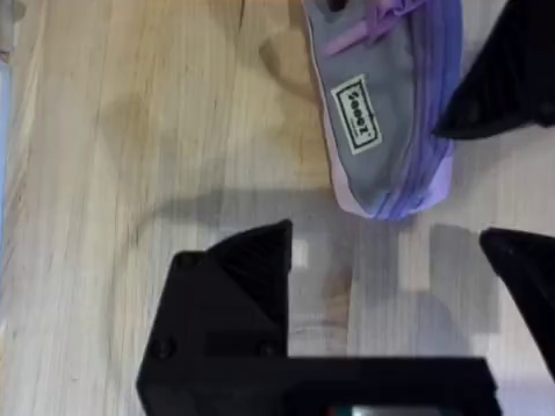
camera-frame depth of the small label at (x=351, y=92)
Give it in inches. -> 9 in.
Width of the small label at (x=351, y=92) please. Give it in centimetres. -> 2 cm.
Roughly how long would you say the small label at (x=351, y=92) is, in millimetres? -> 39 mm.
